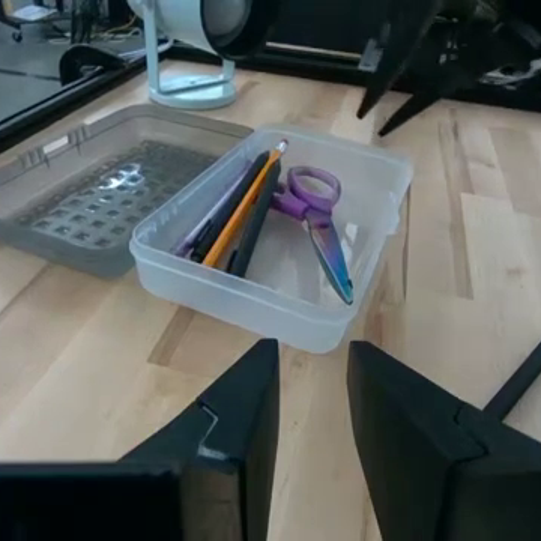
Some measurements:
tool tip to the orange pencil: 9 inches.
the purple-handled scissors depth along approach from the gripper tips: 10 inches.
